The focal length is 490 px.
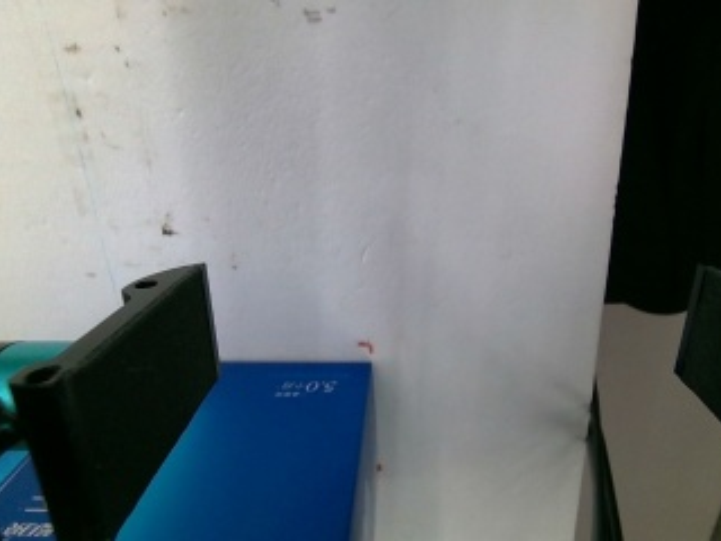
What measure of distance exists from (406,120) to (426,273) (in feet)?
0.29

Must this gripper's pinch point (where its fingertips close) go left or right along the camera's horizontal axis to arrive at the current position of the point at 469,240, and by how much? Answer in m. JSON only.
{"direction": "right", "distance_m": 0.044}

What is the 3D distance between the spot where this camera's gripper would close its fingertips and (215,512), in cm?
15.5

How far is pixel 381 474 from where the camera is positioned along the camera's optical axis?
0.34m

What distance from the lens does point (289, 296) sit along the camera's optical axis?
30.3 centimetres

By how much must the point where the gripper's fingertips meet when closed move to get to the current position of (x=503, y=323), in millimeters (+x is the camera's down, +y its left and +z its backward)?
(25, -69, -185)

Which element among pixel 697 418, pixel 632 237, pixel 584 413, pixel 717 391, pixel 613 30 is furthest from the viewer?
pixel 697 418

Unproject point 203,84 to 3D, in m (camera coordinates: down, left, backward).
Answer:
(-0.098, 0.082, -0.265)

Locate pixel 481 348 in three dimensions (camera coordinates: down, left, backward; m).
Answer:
(0.049, -0.077, -0.304)

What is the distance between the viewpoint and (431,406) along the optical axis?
322 millimetres

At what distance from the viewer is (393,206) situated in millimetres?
278

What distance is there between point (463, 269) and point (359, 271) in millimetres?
62

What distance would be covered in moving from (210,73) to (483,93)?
0.471ft

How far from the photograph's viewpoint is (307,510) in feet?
0.67

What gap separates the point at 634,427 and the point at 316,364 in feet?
3.33

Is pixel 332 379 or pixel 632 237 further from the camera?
pixel 632 237

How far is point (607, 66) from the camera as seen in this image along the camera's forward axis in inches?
9.54

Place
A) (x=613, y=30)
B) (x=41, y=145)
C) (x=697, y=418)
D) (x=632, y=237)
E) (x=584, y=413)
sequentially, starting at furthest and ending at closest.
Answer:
(x=697, y=418)
(x=632, y=237)
(x=584, y=413)
(x=41, y=145)
(x=613, y=30)

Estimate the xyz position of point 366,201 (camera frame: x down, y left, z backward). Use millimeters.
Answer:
(-39, -4, -279)

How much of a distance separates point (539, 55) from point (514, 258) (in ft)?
0.36

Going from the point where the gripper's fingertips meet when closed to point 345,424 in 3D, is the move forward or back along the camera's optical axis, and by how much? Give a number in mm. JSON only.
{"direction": "forward", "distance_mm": 144}

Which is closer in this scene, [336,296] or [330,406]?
[330,406]

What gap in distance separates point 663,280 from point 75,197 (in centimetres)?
41.1

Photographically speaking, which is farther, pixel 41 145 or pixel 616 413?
pixel 616 413

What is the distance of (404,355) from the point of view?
31.1cm

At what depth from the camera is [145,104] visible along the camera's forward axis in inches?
10.70

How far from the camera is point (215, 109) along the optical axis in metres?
0.27
